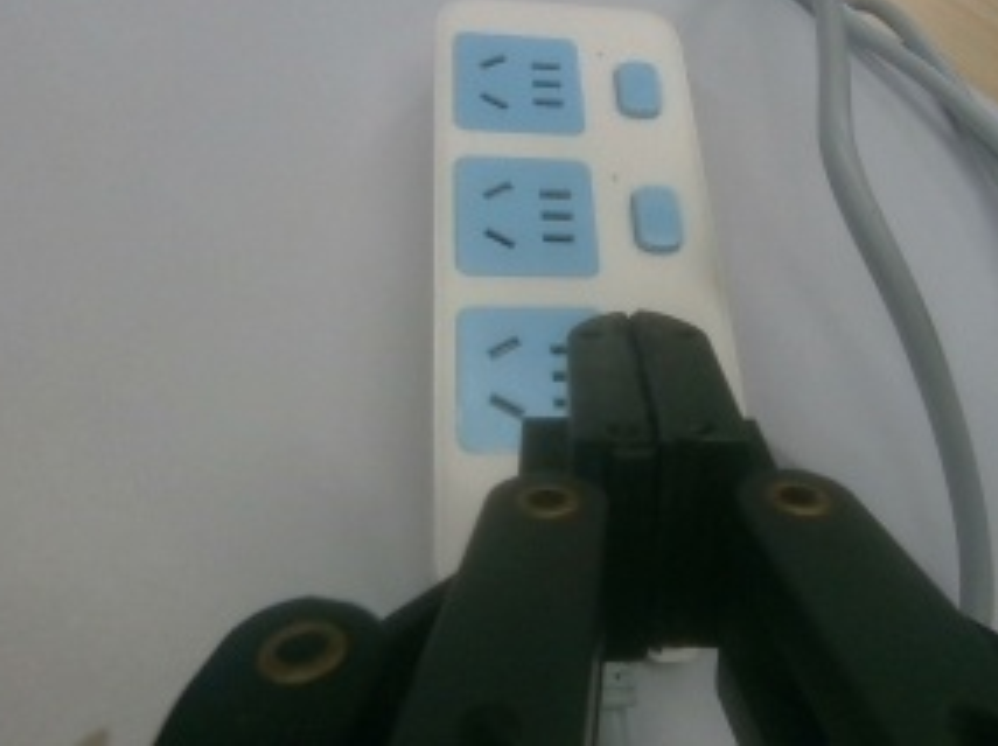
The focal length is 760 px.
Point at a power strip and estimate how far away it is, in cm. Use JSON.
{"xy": [572, 190], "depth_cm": 19.1}
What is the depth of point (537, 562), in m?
0.065
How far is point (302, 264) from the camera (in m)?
0.201
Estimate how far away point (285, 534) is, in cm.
17.3
